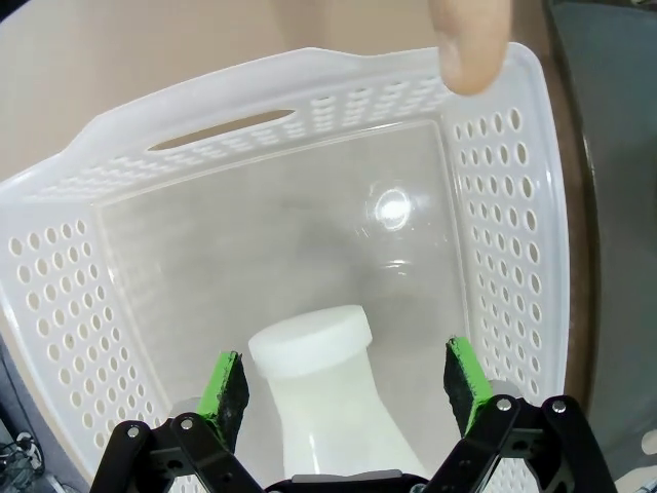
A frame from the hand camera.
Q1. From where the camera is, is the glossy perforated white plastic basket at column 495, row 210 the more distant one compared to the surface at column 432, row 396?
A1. No.

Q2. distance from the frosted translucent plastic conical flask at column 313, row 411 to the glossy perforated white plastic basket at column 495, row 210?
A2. 11.1 cm.

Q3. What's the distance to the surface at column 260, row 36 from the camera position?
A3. 15.7 cm.

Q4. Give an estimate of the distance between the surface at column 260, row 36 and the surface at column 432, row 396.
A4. 21.5 cm.

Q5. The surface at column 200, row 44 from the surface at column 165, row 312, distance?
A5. 14.0 cm.

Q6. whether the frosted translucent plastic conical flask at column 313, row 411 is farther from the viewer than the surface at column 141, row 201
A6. No.

